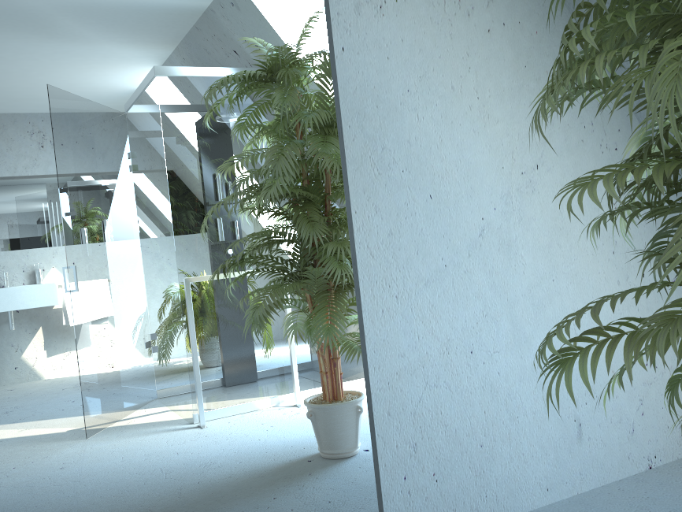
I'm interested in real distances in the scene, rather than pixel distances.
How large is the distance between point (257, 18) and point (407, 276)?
0.88 m

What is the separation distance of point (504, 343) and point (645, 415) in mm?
725

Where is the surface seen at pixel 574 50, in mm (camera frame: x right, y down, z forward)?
(407, -359, 1212)

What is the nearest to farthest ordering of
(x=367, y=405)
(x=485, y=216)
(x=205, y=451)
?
1. (x=205, y=451)
2. (x=367, y=405)
3. (x=485, y=216)

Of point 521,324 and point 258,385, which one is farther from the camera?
point 521,324

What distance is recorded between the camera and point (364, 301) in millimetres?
2096

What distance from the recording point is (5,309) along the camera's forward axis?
168cm

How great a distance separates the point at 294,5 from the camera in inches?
80.5

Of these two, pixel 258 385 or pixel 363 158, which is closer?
pixel 258 385

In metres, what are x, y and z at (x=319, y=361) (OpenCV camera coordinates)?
(-0.06, 0.31, 2.04)

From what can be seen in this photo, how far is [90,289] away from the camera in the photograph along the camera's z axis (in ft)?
5.79

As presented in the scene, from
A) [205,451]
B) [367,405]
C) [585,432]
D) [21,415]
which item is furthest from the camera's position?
[585,432]

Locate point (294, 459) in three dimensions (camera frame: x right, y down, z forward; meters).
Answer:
(-0.13, 0.58, 2.00)

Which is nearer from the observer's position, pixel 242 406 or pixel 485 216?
pixel 242 406

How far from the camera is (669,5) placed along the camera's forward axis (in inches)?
49.2

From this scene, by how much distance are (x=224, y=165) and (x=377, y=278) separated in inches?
22.5

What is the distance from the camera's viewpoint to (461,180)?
227 cm

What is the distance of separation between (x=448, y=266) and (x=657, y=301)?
975 mm

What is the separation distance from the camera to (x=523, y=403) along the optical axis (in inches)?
92.6

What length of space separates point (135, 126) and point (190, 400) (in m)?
0.74

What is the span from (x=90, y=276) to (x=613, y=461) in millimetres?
1919

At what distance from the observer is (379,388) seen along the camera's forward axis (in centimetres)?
211

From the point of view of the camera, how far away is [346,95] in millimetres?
2090
